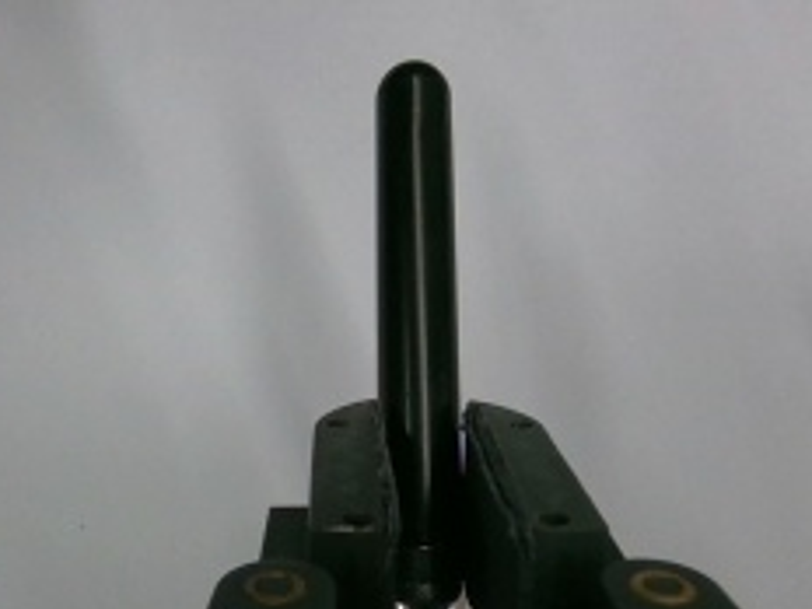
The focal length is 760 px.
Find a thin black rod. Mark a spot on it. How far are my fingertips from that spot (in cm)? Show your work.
Where the fingertips would meet: at (415, 464), depth ~ 11.2 cm
Thin black rod: at (414, 183), depth ~ 9.2 cm
Ahead = object depth - fingertip depth = 9.2 - 11.2 = -2.0 cm
Right of the fingertips ~ -0.2 cm
Down from the fingertips ~ -3.5 cm
Distance = sqrt(ahead**2 + right**2 + down**2) = sqrt((-2.0)**2 + (-0.2)**2 + (-3.5)**2) = 4.0 cm
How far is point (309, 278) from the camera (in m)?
0.180
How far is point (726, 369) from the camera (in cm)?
18.7
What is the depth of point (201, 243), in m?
0.178
